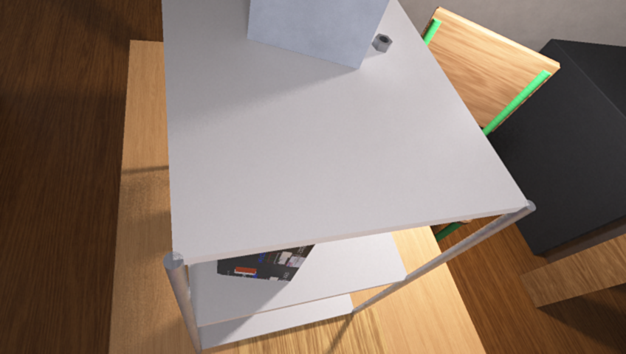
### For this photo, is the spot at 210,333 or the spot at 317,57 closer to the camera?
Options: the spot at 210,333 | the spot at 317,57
the spot at 317,57

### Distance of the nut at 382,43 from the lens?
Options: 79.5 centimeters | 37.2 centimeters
37.2 centimeters

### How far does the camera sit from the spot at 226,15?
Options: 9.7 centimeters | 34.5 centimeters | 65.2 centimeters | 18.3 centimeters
34.5 centimeters

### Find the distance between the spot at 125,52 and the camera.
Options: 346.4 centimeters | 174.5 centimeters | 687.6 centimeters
174.5 centimeters

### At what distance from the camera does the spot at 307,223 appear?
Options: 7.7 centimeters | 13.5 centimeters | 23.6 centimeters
23.6 centimeters

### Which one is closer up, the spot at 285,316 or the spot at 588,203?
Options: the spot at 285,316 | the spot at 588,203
the spot at 285,316

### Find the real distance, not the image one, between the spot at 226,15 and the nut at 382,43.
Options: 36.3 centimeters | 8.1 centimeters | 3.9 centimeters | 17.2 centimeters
17.2 centimeters

